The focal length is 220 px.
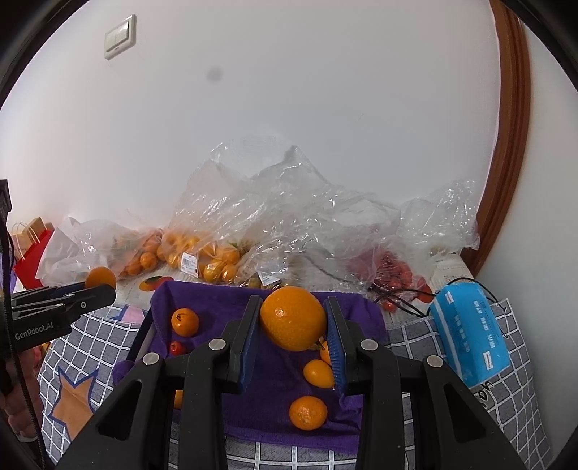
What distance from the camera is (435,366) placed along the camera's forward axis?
0.060m

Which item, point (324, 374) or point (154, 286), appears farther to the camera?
point (154, 286)

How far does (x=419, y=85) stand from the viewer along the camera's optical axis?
263 millimetres

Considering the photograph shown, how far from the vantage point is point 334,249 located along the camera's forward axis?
11.45 inches

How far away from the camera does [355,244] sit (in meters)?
0.275

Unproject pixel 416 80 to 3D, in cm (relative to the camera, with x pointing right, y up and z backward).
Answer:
(21.2, 28.5, -25.8)

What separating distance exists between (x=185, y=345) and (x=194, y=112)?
38.5 centimetres

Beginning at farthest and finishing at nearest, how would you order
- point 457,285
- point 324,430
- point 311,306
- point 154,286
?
point 154,286, point 457,285, point 324,430, point 311,306

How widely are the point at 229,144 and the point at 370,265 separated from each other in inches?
12.11

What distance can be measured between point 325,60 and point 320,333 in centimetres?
37.3

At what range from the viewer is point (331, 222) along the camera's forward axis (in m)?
0.276

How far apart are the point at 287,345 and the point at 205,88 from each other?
39.7cm

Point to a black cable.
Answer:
(408, 290)

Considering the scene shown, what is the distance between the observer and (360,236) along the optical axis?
26.4 cm

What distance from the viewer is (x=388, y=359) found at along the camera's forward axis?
68mm

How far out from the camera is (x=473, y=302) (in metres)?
0.234

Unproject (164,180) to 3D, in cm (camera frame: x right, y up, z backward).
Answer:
(-27.0, 13.7, -39.5)

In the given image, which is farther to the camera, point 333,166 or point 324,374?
point 333,166
